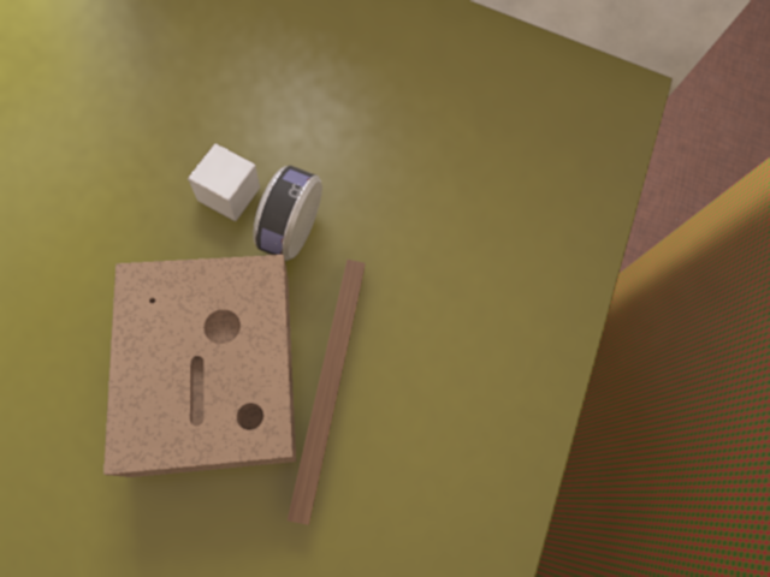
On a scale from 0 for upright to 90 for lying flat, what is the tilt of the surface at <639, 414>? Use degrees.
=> approximately 0°
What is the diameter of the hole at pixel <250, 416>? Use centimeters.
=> approximately 2.2 centimeters
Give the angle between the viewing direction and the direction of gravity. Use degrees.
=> approximately 20°
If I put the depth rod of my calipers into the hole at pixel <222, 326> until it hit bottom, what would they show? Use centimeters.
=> approximately 1.5 centimeters
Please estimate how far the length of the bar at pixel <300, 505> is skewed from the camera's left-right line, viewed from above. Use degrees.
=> approximately 79°
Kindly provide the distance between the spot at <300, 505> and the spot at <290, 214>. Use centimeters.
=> approximately 24.5 centimeters
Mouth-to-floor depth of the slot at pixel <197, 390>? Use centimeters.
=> approximately 1.1 centimeters
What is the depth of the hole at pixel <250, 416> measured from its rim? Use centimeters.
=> approximately 2.3 centimeters
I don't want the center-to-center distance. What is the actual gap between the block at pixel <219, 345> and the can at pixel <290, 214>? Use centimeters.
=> approximately 0.6 centimeters
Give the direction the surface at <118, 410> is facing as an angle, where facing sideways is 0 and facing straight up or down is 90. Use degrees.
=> approximately 90°
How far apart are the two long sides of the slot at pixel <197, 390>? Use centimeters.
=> approximately 1.1 centimeters
